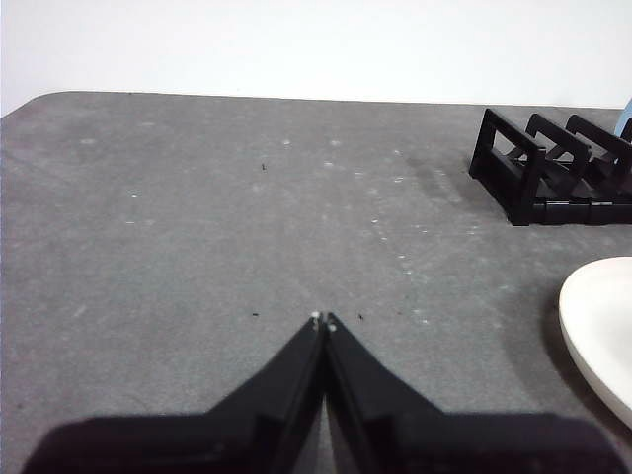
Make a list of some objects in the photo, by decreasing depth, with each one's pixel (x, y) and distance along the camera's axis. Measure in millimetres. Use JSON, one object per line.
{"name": "black dish rack", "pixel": [580, 172], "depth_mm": 415}
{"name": "white plate", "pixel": [595, 301], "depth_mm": 321}

